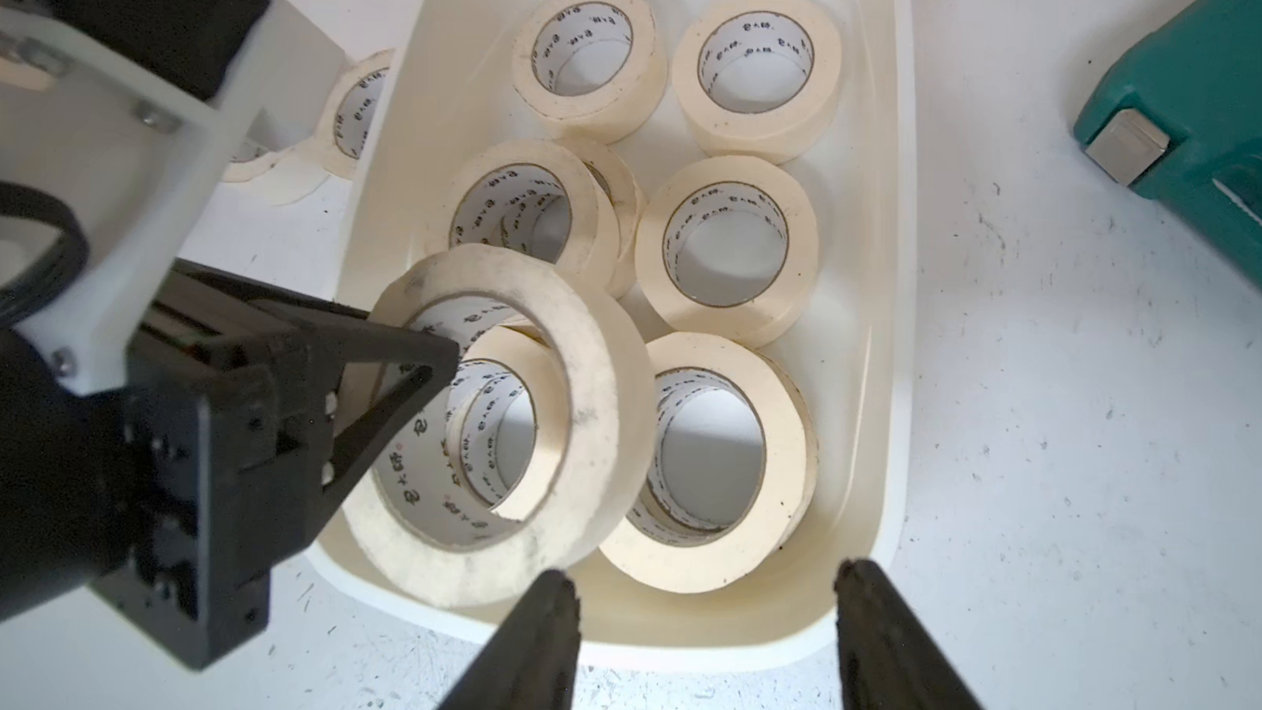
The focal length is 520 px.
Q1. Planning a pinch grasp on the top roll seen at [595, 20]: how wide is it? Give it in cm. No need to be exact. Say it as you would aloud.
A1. Eleven centimetres

